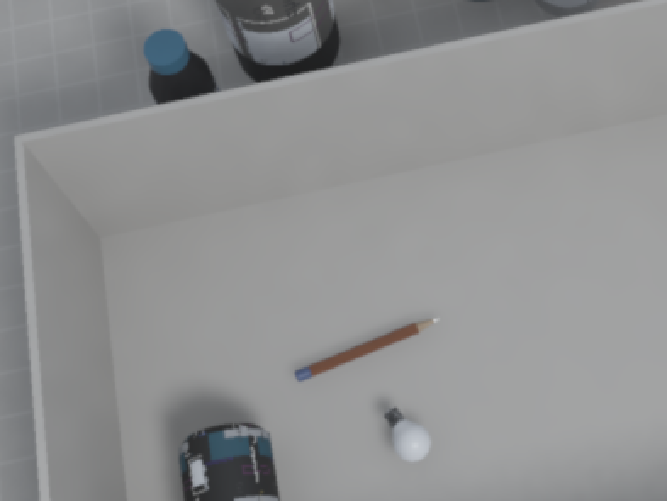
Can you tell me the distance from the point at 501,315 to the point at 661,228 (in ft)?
0.457

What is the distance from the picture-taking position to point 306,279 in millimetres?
911

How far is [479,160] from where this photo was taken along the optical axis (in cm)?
92.9

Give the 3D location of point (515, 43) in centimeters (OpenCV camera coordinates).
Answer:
(12.1, -13.8, 78.5)

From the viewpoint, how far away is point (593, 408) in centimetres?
84.6

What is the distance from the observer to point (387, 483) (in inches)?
33.32

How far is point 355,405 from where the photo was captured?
2.854ft

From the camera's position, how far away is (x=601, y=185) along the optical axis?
0.908m

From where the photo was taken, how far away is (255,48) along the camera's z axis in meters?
0.924

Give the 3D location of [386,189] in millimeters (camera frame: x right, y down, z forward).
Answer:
(41, -48, 930)

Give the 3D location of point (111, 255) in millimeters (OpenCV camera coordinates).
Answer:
(-173, 3, 939)

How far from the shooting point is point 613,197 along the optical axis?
2.964ft

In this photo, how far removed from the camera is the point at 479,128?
888 mm
